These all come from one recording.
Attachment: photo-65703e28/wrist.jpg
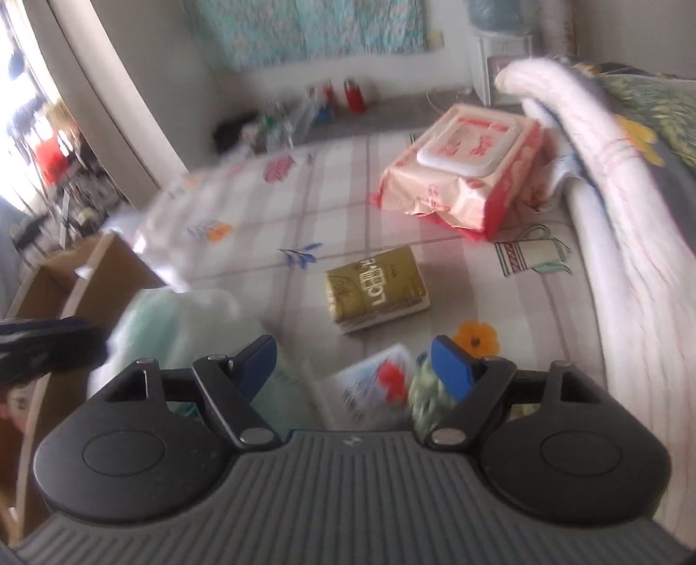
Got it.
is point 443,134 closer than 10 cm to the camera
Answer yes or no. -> no
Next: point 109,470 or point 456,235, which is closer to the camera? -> point 109,470
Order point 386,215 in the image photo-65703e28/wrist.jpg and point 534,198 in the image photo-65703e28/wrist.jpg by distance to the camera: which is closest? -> point 534,198 in the image photo-65703e28/wrist.jpg
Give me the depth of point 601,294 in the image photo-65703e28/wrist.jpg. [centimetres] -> approx. 22.6 cm
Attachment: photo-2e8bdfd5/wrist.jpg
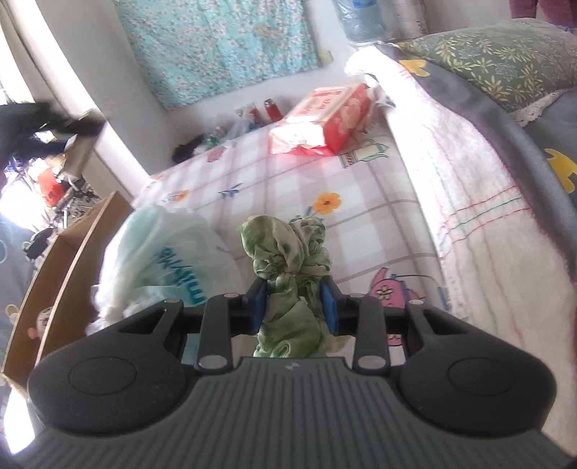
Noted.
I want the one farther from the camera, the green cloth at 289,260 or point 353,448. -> the green cloth at 289,260
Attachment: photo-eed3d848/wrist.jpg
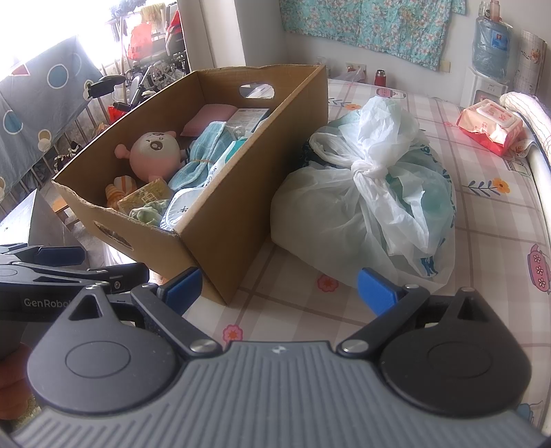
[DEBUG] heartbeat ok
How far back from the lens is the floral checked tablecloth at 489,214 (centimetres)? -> approx. 30.2 cm
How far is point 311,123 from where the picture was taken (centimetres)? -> approx. 36.7 cm
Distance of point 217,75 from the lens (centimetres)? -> approx. 49.8 cm
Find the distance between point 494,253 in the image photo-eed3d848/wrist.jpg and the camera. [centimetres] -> approx. 26.0 cm
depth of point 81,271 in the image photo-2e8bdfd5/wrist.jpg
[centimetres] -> approx. 30.7 cm
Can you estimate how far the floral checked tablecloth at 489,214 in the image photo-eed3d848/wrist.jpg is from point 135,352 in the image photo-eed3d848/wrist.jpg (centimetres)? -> approx. 44.1 cm
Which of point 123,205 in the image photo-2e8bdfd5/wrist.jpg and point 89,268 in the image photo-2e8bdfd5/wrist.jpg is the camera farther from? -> point 123,205 in the image photo-2e8bdfd5/wrist.jpg
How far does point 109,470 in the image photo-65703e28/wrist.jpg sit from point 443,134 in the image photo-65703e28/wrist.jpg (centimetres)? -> approx. 38.5 cm
